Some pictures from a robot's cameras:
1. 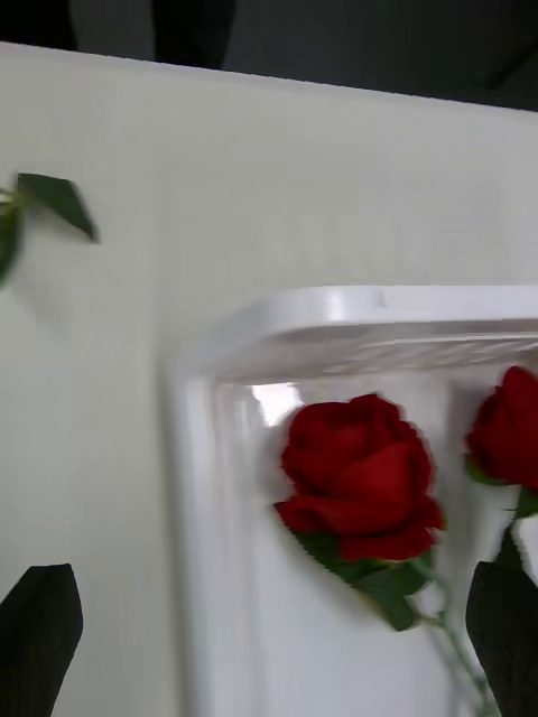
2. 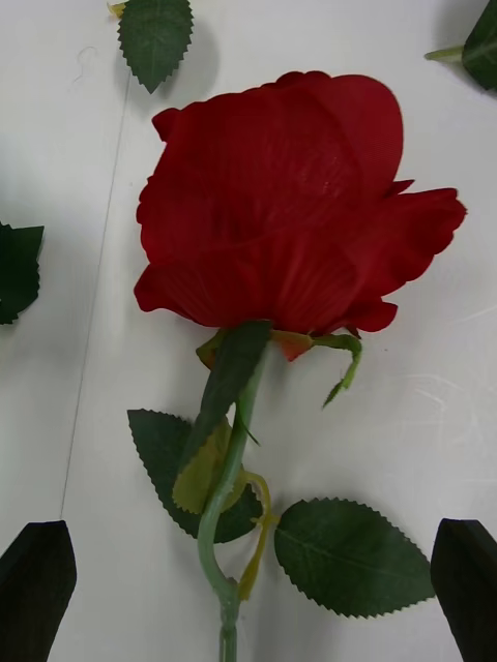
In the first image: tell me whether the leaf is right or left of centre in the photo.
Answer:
left
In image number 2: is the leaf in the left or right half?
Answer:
right
